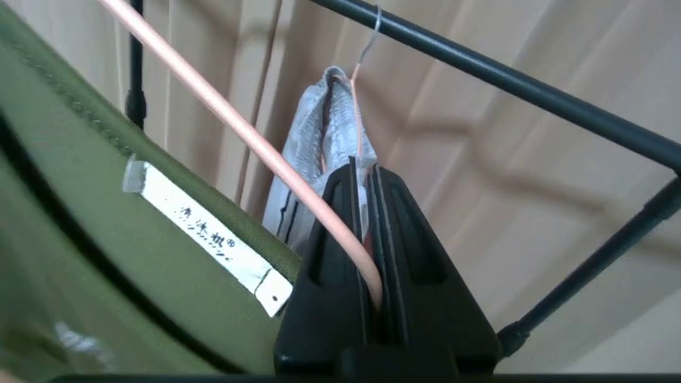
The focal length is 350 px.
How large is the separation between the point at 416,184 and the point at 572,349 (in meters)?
0.487

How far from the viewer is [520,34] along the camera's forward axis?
19.00 inches

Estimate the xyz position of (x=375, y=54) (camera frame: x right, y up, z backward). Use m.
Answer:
(0.059, 0.219, -0.557)

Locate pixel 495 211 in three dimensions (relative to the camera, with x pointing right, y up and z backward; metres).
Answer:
(0.285, -0.036, -0.626)

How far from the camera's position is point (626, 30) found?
437 millimetres

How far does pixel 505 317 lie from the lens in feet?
2.385

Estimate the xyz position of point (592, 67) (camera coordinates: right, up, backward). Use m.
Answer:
(0.347, 0.169, -0.468)

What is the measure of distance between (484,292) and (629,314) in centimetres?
25.0

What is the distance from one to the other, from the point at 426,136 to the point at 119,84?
734 mm

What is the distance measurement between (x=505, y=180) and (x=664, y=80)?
9.29 inches

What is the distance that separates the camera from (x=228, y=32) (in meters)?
0.601

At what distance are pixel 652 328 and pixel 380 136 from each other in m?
0.618

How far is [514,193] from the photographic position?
23.45 inches

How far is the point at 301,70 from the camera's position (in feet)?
1.984

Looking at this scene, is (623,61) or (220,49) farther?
(220,49)

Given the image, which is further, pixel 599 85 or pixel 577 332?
pixel 577 332

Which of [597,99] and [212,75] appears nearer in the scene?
[597,99]

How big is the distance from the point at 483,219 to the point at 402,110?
256 mm

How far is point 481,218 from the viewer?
25.33 inches

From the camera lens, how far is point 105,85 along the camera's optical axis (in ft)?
2.713

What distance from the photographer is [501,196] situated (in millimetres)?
608
